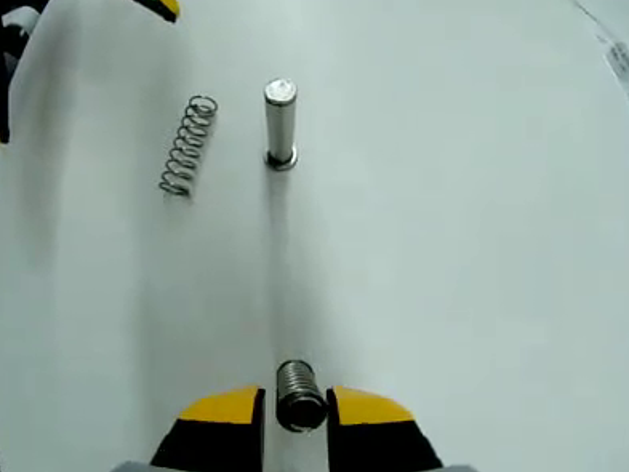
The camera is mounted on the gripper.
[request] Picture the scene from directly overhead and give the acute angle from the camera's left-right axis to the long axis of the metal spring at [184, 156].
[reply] About 79 deg.
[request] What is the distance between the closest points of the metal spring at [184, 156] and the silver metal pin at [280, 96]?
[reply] About 3 cm.
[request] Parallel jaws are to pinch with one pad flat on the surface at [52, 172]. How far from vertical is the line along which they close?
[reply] About 0 deg.
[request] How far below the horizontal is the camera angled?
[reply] About 77 deg.
